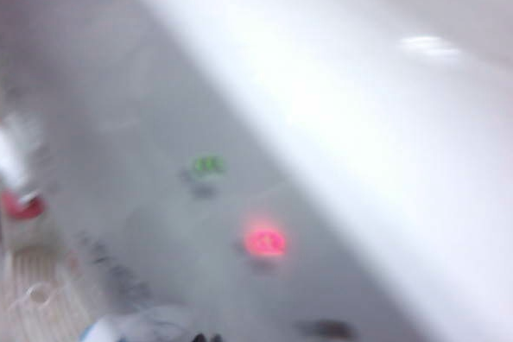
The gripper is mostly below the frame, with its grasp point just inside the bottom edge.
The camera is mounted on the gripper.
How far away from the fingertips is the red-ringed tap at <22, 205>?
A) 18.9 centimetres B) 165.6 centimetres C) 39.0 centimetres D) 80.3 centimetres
A
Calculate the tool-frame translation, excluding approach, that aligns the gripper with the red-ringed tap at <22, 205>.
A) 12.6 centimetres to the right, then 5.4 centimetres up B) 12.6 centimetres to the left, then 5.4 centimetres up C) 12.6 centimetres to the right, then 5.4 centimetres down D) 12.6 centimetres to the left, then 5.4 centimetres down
D
